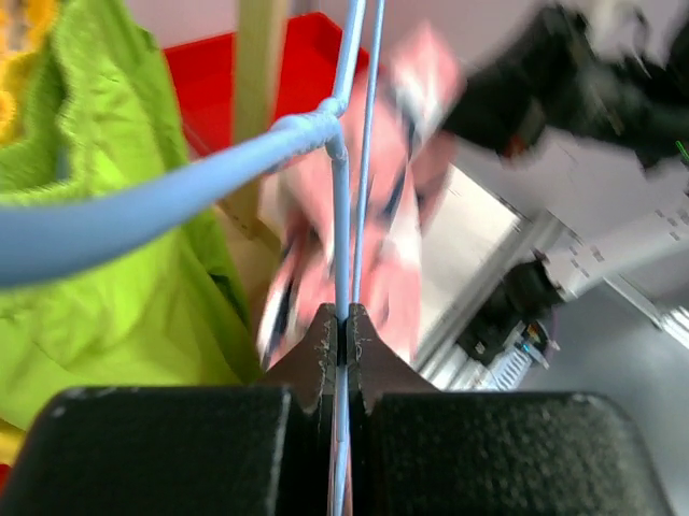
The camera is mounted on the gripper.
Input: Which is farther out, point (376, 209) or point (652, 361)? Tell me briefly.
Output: The farther one is point (652, 361).
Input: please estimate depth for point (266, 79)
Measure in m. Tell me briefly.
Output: Roughly 0.412 metres from the viewpoint.
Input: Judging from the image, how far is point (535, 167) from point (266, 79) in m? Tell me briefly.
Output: About 0.646 metres, straight-line.
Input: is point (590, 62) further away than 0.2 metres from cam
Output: yes
